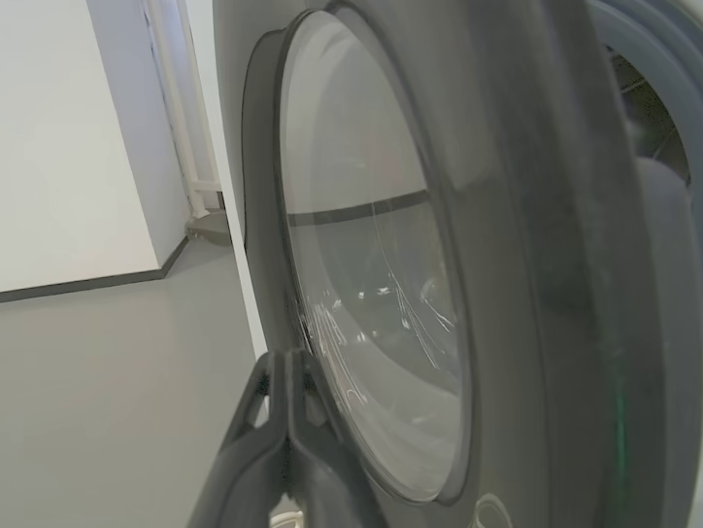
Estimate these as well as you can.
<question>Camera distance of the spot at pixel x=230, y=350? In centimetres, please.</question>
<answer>108.9</answer>
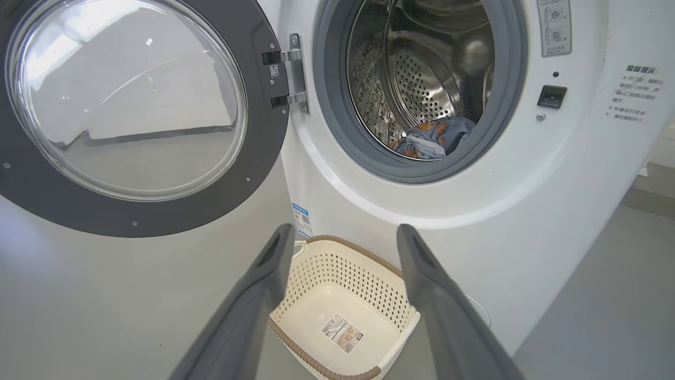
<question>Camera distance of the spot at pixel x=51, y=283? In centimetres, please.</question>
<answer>66.0</answer>
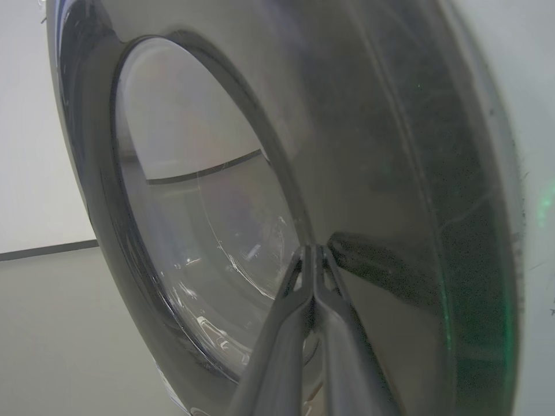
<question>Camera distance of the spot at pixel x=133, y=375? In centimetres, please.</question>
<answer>70.0</answer>
